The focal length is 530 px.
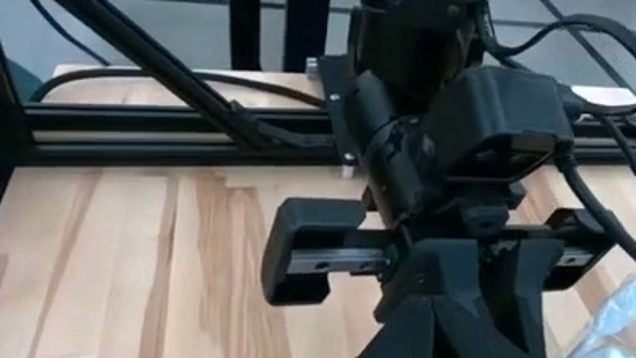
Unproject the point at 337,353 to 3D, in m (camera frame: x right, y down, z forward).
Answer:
(0.015, 0.132, 0.388)

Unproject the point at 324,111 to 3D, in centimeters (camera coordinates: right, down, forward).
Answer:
(0.9, -7.3, 59.4)

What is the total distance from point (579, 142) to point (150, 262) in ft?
1.618

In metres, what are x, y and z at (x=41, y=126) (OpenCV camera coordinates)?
(-0.263, -0.049, 0.544)

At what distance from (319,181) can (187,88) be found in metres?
0.149

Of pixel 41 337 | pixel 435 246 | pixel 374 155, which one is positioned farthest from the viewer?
pixel 41 337

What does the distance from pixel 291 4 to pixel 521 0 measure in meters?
2.895

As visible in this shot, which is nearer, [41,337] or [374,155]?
[374,155]

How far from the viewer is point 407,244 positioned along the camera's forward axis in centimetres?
22.0

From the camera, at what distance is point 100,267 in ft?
1.425

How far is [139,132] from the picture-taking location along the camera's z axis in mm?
558

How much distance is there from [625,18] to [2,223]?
3.822 metres

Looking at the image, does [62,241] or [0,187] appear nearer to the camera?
[62,241]

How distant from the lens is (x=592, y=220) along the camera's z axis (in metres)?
0.249

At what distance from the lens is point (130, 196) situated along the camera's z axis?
49.9 cm

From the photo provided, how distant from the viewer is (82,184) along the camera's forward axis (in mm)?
505

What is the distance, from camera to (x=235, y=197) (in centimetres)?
50.9

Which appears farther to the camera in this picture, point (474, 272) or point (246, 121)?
point (246, 121)

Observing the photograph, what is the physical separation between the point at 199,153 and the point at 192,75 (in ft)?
0.270

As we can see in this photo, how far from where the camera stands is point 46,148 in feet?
1.688

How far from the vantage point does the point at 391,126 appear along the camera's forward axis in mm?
272

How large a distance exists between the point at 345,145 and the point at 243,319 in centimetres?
21.5

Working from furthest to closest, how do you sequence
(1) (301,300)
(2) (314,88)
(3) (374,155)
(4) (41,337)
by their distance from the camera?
(2) (314,88) > (4) (41,337) > (3) (374,155) > (1) (301,300)
